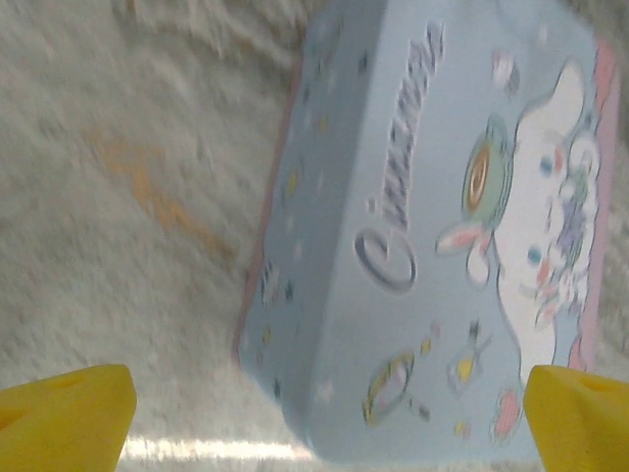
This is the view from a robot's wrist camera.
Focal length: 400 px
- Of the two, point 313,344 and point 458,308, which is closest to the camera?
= point 313,344
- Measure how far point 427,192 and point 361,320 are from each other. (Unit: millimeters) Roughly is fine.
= 43
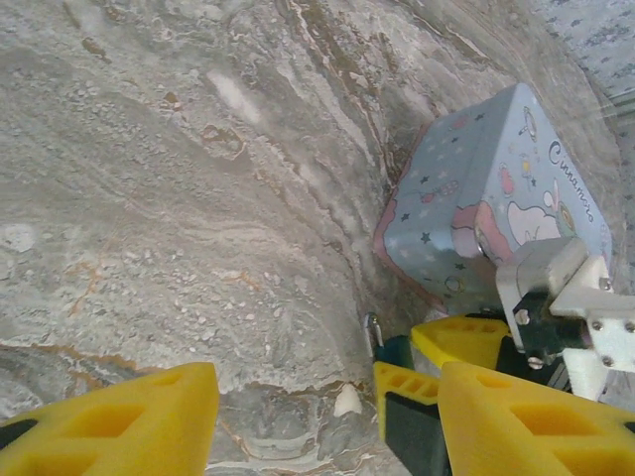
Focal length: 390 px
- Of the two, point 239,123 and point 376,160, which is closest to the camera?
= point 239,123
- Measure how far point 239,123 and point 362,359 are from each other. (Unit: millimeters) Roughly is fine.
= 155
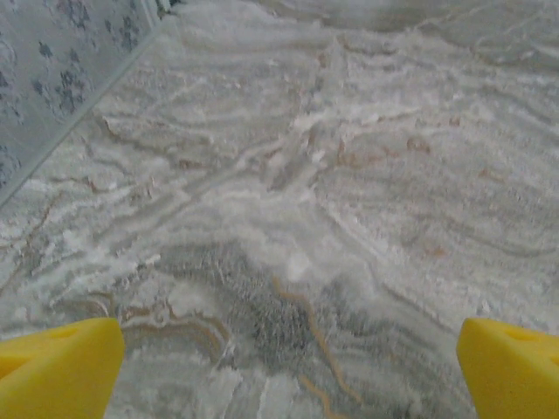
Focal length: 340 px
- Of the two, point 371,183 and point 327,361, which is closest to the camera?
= point 327,361
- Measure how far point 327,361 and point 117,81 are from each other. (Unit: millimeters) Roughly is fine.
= 260
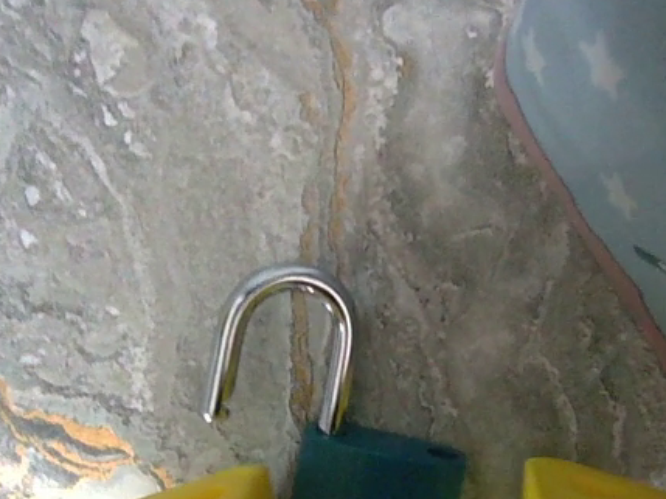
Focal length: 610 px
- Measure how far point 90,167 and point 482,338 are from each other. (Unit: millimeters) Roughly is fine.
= 67
